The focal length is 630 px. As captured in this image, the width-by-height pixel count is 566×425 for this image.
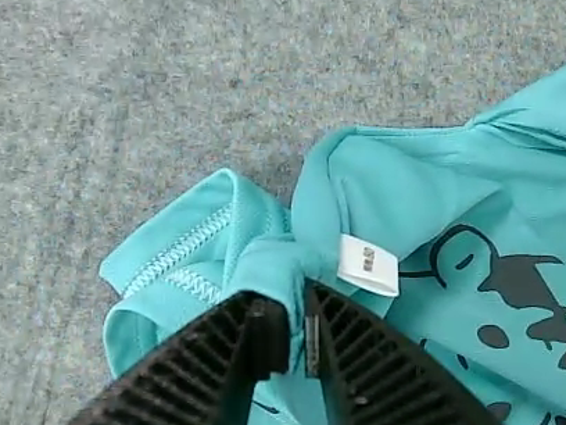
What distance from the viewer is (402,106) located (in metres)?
0.249

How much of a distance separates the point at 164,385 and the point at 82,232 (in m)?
0.157

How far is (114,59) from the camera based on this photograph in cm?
25.4

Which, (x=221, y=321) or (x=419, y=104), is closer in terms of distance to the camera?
(x=221, y=321)

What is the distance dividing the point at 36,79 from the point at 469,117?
0.172m

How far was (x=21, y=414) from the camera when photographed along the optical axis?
23.5cm

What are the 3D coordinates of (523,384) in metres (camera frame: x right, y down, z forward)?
(0.079, 0.056, 0.205)

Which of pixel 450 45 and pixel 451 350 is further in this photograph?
pixel 450 45

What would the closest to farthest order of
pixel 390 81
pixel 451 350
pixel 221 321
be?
1. pixel 221 321
2. pixel 451 350
3. pixel 390 81

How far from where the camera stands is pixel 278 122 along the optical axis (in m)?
0.249

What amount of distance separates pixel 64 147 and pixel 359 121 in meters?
0.115

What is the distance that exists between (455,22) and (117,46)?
13.8 cm

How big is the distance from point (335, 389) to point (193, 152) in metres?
0.161

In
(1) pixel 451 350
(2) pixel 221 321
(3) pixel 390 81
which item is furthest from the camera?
(3) pixel 390 81

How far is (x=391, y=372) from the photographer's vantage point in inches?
4.00

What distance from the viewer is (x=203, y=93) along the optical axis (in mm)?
251

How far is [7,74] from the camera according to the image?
0.833 feet

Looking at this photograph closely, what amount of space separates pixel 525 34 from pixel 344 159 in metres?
0.112

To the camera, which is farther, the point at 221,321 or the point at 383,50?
the point at 383,50

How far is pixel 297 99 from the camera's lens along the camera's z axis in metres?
0.250

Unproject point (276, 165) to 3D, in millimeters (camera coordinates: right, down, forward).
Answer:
(-2, -18, 246)

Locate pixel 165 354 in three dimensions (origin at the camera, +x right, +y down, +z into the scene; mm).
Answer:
(-19, 23, 106)

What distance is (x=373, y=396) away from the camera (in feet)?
0.317
